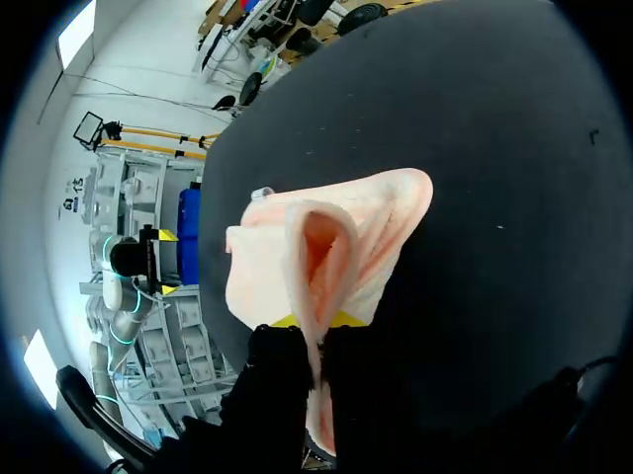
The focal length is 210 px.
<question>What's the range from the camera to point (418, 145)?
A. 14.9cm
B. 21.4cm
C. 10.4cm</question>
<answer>A.</answer>
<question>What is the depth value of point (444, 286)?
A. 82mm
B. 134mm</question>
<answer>B.</answer>
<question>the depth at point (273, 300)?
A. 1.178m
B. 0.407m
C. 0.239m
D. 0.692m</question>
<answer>C.</answer>
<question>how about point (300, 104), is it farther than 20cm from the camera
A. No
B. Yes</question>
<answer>B.</answer>
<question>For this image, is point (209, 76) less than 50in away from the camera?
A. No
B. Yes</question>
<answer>A.</answer>
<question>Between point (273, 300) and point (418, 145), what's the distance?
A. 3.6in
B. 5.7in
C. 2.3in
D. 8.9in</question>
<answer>D.</answer>
